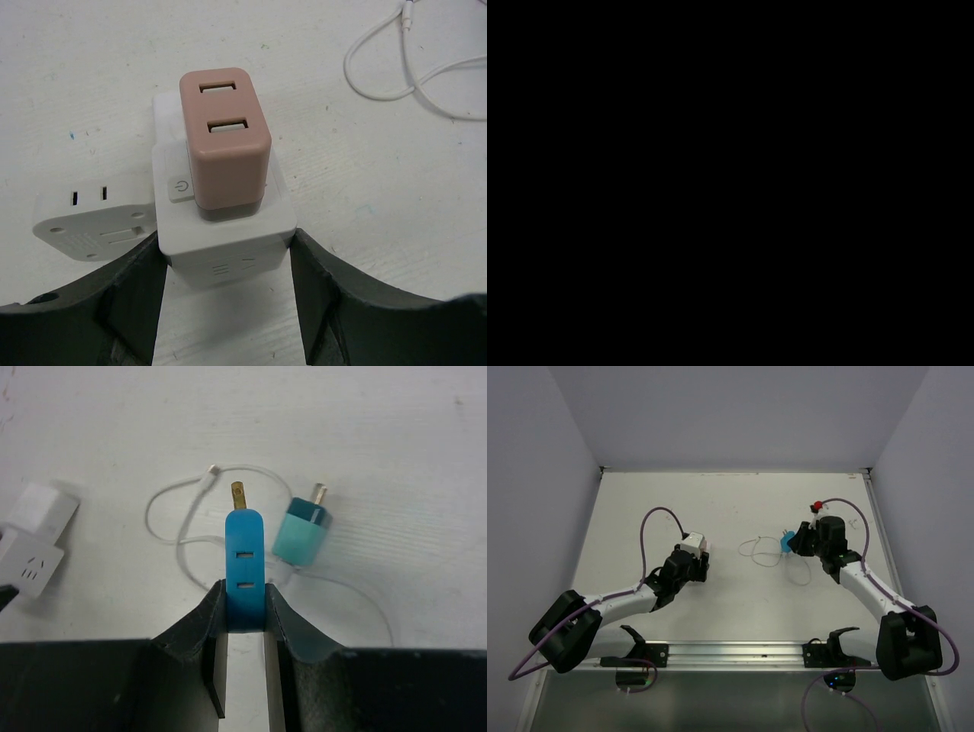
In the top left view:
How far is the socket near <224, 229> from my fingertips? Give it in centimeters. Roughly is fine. Around 3 cm to the socket near <224, 229>.
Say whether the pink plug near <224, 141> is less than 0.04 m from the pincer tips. no
